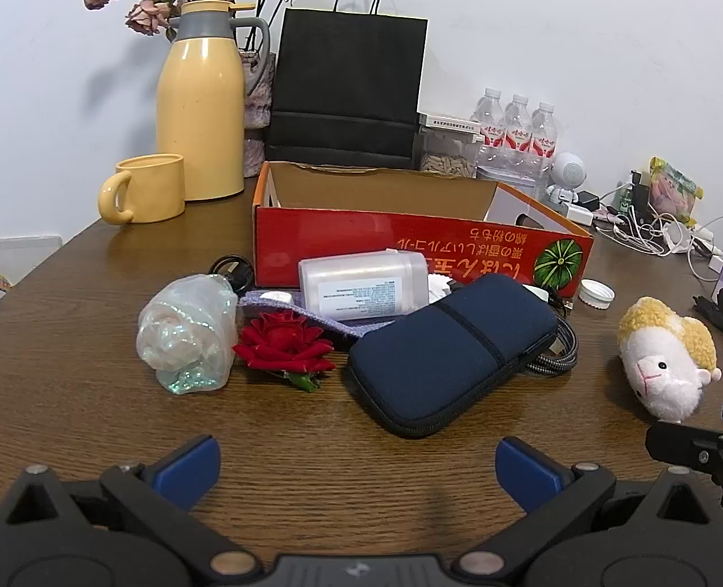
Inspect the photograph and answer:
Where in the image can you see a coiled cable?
(556, 350)

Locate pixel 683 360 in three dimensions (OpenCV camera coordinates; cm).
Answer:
(23.3, 4.1, 23.8)

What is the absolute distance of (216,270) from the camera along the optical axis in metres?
0.361

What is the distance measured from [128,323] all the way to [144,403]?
3.85 inches

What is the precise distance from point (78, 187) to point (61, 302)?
69.7 cm

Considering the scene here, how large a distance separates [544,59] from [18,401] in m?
1.006

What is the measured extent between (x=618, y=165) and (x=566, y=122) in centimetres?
18.0

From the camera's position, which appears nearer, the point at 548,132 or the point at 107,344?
the point at 107,344

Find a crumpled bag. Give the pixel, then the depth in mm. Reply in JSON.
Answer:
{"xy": [187, 333], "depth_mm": 211}

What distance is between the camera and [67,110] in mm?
730

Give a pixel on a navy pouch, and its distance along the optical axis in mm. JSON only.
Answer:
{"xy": [448, 353], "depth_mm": 235}

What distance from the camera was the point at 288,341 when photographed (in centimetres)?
23.8

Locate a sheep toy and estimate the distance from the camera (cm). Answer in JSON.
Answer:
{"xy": [665, 356], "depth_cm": 24.0}

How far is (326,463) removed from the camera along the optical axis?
197 millimetres

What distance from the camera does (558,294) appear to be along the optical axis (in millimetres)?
392

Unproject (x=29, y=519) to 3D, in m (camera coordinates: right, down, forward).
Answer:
(-0.074, 0.047, 0.061)

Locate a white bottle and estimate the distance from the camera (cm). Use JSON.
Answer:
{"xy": [362, 282], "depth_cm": 27.6}

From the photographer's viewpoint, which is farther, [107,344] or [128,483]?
[107,344]

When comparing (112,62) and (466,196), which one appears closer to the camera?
(466,196)

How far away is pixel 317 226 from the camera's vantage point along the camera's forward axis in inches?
13.16

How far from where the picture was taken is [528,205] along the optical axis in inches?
19.75

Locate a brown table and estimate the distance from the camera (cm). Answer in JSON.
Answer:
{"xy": [45, 339], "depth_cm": 25.7}

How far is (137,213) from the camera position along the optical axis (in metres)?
0.484
